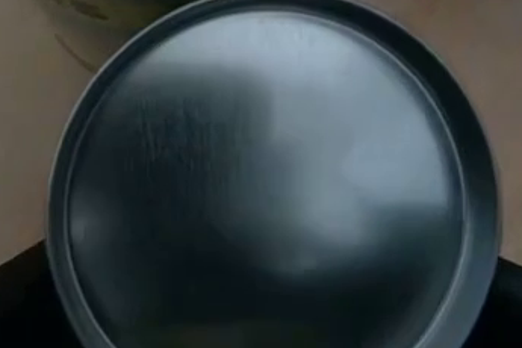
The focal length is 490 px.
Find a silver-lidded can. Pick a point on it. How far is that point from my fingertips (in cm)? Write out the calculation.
Where the fingertips would meet: at (256, 244), depth: about 11.0 cm
Silver-lidded can: at (276, 206), depth: about 7.3 cm
Ahead = object depth - fingertip depth = 7.3 - 11.0 = -3.7 cm
Right of the fingertips: about 0.0 cm
Down from the fingertips: about -1.2 cm
Total distance = sqrt(ahead^2 + right^2 + down^2) = sqrt((-3.7)^2 + 0.0^2 + (-1.2)^2) = 3.9 cm
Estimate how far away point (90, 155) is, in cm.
7.2
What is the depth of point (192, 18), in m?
0.074
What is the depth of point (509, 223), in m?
0.194
